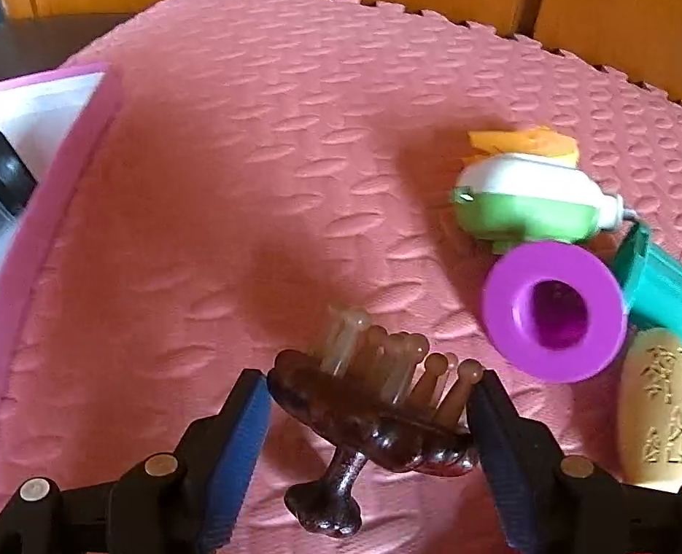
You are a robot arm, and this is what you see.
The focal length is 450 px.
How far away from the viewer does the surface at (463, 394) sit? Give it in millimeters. 112
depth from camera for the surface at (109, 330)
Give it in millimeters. 173
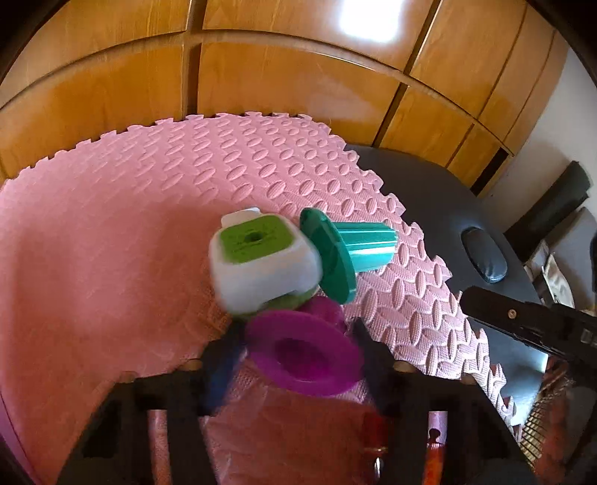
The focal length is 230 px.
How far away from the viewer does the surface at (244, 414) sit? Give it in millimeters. 98
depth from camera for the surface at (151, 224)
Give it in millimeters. 148
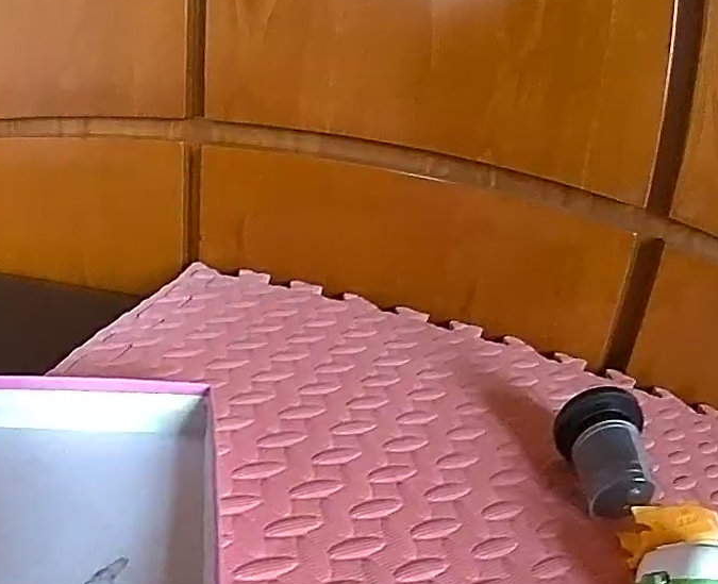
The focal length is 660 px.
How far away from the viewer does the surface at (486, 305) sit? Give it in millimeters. 538
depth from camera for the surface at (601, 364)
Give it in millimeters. 528
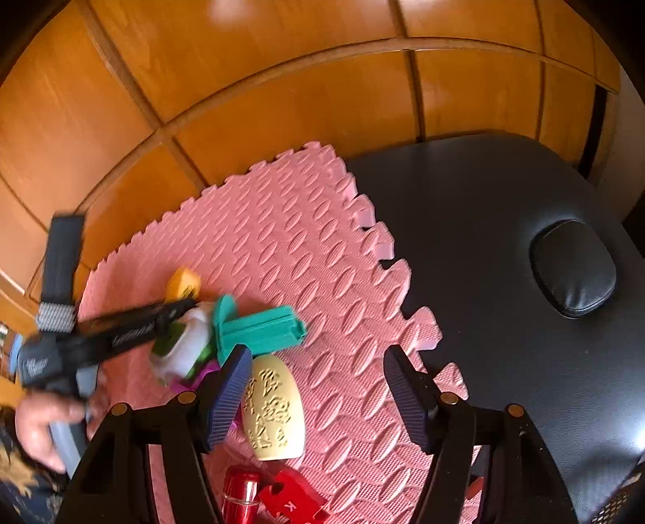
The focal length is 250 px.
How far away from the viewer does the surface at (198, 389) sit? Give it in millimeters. 80
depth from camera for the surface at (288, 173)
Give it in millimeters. 309
